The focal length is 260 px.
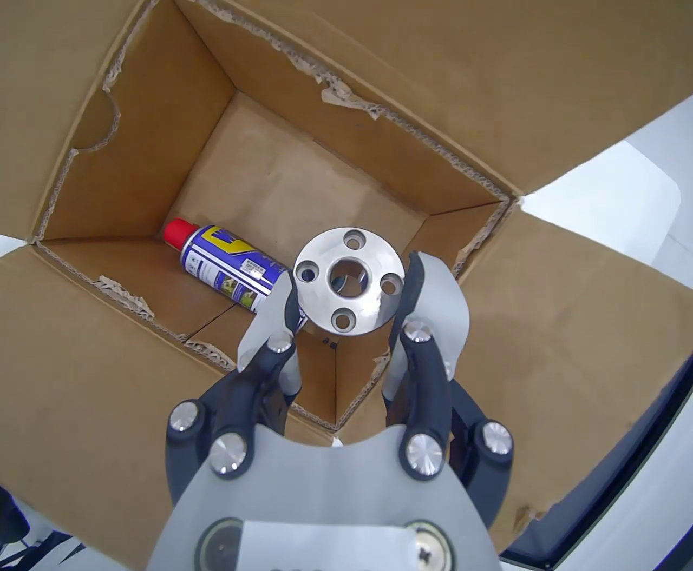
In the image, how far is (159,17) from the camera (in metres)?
0.175

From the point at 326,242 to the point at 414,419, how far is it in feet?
0.279

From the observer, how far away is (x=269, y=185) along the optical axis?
33.0cm

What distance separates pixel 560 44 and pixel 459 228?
142 millimetres

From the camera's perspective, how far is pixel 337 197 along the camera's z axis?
33.0 centimetres

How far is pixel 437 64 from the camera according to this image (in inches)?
5.36

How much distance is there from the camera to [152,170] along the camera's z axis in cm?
27.0

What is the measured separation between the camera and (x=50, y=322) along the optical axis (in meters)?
0.162

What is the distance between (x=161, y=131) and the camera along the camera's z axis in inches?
9.81

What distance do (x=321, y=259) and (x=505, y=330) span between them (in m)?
0.146

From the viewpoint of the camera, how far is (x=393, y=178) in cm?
28.5

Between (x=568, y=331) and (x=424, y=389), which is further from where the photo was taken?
(x=568, y=331)

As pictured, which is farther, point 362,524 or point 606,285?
point 606,285

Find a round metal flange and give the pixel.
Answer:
[348, 281]

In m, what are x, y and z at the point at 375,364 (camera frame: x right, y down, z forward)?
(0.034, 0.075, 0.214)

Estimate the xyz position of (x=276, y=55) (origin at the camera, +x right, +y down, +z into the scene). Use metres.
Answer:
(-0.041, -0.161, 0.182)

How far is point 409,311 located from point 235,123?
33.7 cm

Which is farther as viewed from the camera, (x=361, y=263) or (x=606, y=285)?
(x=606, y=285)

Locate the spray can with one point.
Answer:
(227, 265)
